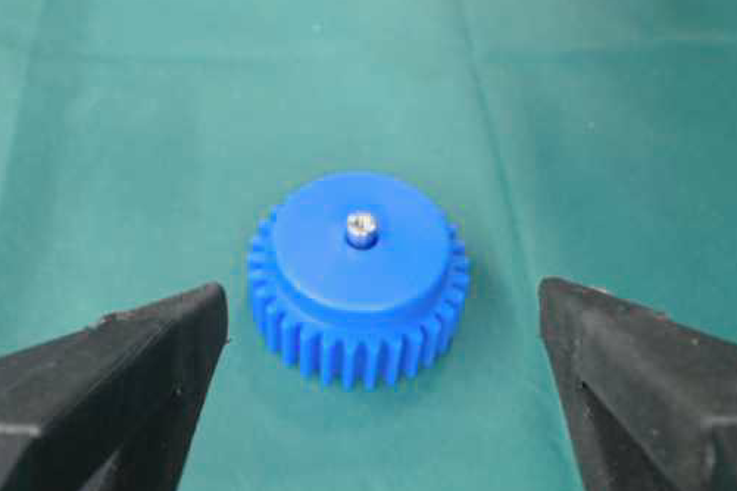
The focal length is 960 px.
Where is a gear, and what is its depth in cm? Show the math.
Pixel: (356, 265)
Edge pixels: (247, 280), (468, 280)
Apparent size = 468 - 247 = 221 px
Actual size ≈ 8.9 cm
Depth = focal length × actual size / apparent size = 960 × 8.9 / 221 = 38.7 cm
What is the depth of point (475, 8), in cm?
54.0
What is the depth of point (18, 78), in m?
0.476
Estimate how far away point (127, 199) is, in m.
0.433
